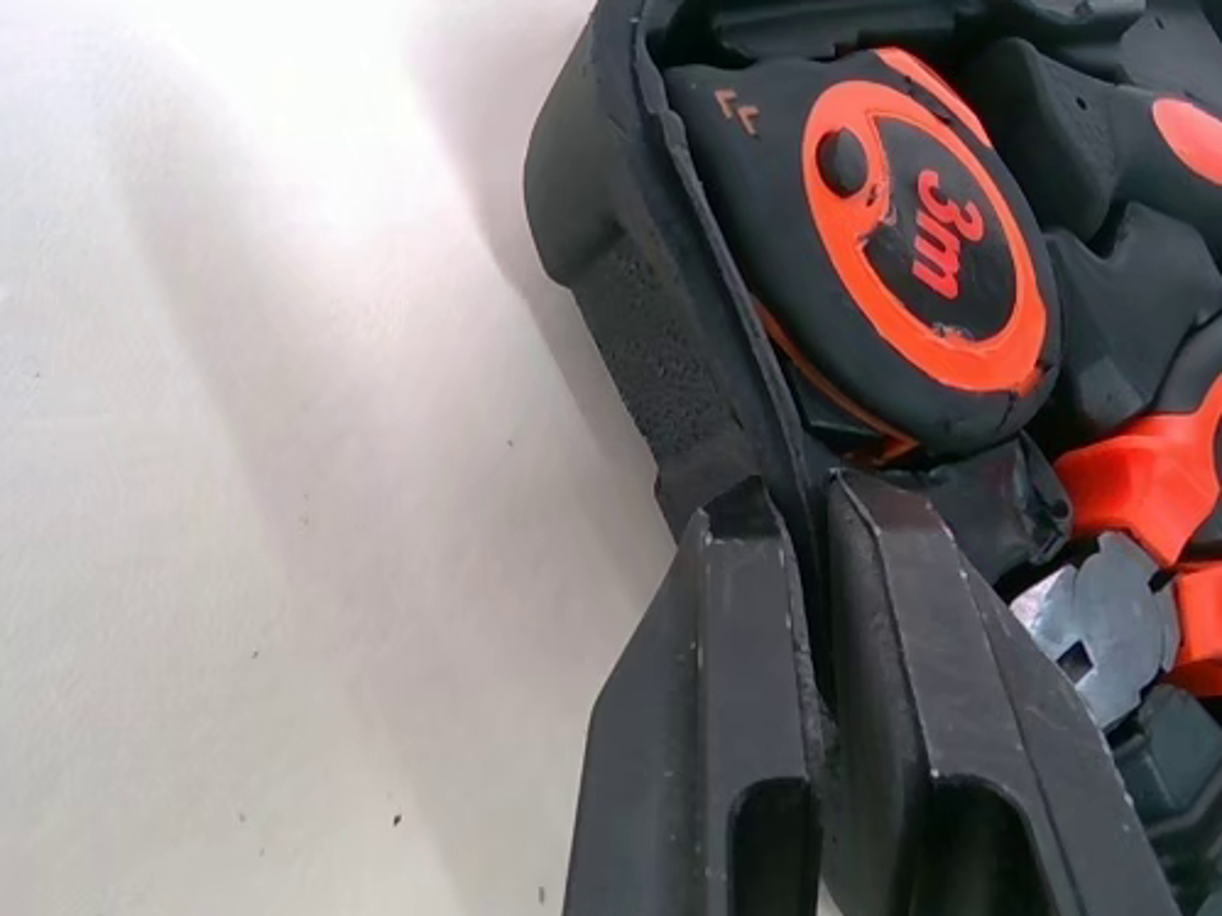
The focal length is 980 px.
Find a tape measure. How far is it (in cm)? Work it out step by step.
Pixel: (907, 246)
Edge pixels: (807, 63), (979, 450)
Apparent span = √((979 − 807)² + (450 − 63)²) = 424 px
True span ≈ 5.1 cm
Distance = focal length × true span ÷ apparent span = 980 × 5.1 ÷ 424 = 11.8 cm
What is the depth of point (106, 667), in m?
0.093
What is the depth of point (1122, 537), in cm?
13.4
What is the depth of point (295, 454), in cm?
10.9
